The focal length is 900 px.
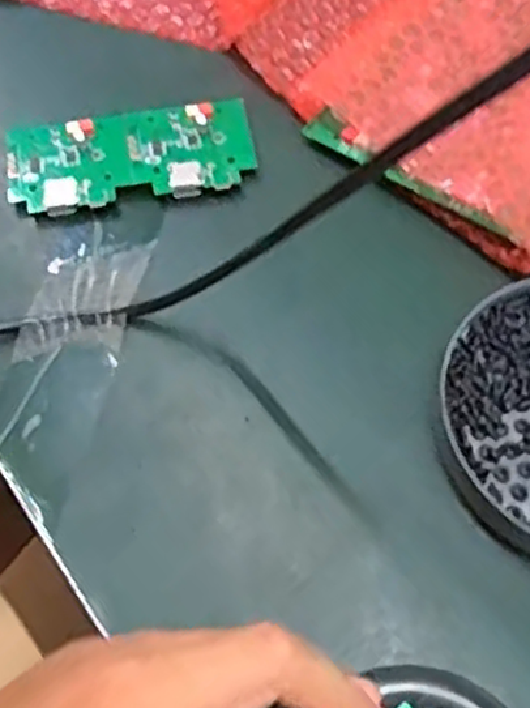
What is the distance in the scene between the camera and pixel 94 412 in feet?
1.24

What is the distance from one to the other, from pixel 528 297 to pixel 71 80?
0.24 m

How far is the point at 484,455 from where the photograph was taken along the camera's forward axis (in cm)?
35.9

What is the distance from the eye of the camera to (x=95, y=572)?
34.7 cm

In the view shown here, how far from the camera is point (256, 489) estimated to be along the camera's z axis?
36.4 cm

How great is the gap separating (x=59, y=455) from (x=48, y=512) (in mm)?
23

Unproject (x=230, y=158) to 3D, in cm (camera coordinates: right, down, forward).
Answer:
(-1.7, -9.3, 42.2)

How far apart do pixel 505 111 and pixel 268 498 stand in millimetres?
206

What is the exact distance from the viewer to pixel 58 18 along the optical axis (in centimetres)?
46.8

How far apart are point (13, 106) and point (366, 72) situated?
7.05 inches

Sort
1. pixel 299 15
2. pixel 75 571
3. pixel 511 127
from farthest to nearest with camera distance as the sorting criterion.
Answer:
pixel 299 15
pixel 511 127
pixel 75 571

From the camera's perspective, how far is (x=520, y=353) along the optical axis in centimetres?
37.5

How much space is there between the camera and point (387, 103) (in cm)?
42.2

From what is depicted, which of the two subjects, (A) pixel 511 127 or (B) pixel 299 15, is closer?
(A) pixel 511 127

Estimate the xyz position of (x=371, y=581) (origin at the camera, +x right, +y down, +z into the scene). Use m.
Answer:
(0.038, 0.082, 0.350)

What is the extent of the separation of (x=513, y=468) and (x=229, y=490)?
0.355 ft

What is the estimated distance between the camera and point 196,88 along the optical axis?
0.44 metres

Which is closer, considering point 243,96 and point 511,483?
point 511,483

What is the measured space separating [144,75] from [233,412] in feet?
0.61

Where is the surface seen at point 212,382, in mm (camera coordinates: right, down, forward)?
(-23, 11, 382)

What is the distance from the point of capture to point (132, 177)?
418 mm

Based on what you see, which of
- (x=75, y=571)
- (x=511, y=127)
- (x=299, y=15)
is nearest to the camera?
(x=75, y=571)
